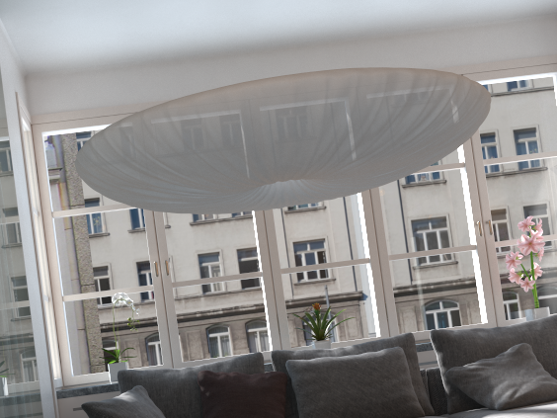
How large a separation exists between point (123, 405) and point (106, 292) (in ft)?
3.99

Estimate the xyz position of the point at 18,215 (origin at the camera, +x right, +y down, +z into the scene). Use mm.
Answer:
(-1330, 30, 4413)

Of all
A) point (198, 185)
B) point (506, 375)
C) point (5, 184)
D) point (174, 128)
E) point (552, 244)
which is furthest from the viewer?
point (552, 244)

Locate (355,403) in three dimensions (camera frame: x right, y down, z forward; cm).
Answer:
(40, 102, 455)

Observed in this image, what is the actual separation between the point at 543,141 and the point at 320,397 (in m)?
52.1

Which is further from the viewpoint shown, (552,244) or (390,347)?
(552,244)

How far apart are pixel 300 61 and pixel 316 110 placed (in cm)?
326

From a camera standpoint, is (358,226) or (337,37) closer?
(337,37)

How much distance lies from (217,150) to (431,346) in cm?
296

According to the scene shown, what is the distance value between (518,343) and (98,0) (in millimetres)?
2922

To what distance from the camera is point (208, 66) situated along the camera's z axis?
18.6 ft

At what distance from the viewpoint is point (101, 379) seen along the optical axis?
207 inches

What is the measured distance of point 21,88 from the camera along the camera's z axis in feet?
17.4

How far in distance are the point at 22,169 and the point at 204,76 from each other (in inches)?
55.6

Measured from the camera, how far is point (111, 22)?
4.93 meters

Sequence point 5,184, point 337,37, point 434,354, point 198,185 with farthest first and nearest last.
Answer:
point 337,37
point 434,354
point 5,184
point 198,185

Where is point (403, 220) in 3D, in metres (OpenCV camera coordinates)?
(7.77, 0.82, 55.99)

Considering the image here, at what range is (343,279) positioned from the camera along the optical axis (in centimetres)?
5872

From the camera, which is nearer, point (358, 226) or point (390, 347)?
point (390, 347)

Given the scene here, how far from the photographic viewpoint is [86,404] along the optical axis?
4.21 meters

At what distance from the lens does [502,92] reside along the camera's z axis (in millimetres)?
55295

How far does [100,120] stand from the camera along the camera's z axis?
553 cm

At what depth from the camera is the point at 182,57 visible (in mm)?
5655
